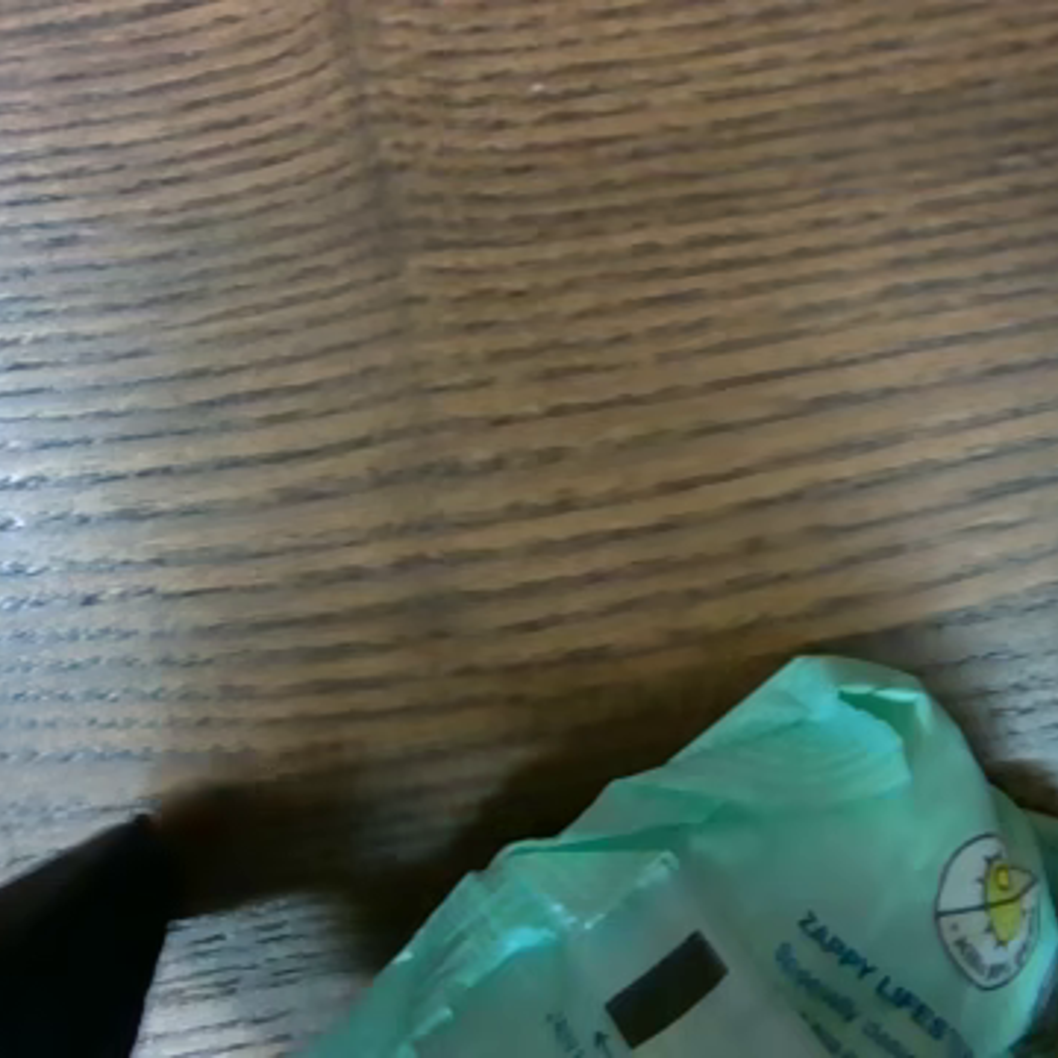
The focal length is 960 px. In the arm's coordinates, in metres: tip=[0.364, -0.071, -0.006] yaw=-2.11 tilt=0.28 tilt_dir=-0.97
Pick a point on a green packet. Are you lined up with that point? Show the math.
Green packet: pixel (797, 900)
Going straight down, the gripper lands at: (621, 875)
Gap right in the picture ≈ 0.016 m
Gap up in the picture ≈ 0.003 m
Picture right, in the arm's axes = (cos(yaw), sin(yaw)) = (cos(-2.11), sin(-2.11)) = (-0.513, -0.858)
Picture up, in the arm's axes = (-sin(yaw), cos(yaw)) = (0.858, -0.513)
Move = gap right × picture right + gap up × picture up = 0.016 × (-0.513, -0.858) + 0.003 × (0.858, -0.513) = (-0.006, -0.015) m
New position = tip + move = (0.364, -0.071) + (-0.006, -0.015) = (0.358, -0.086) m
Length of the move = √((-0.006)² + (-0.015)²) = 0.016 m
Lined up (within 0.02 m)? 0.016 < 0.02, so yes
